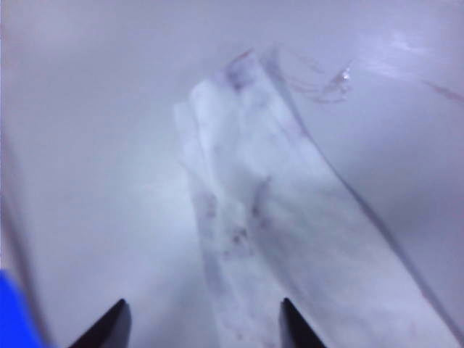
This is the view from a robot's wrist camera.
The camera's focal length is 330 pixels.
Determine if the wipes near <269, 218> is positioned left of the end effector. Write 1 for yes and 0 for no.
0
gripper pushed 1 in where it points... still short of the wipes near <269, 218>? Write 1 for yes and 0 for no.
1
